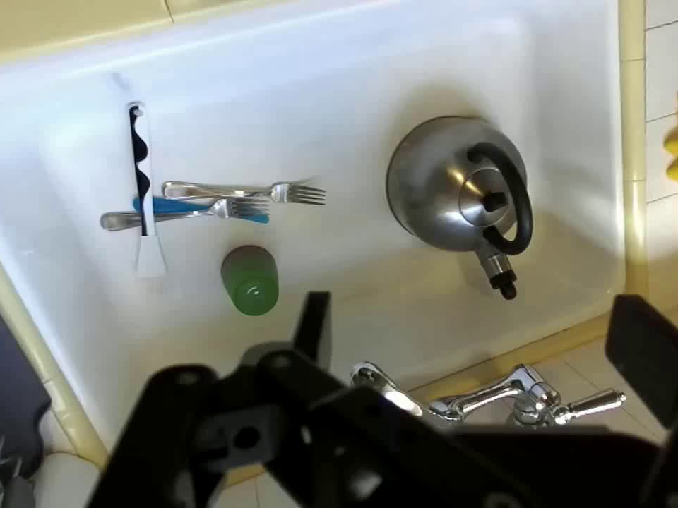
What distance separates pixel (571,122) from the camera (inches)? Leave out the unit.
28.1
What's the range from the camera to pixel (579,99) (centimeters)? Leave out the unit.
68.9
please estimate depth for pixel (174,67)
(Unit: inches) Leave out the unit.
24.8
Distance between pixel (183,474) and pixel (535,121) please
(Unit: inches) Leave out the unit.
31.0
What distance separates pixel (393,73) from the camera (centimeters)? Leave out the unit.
70.3
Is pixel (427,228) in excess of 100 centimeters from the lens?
no
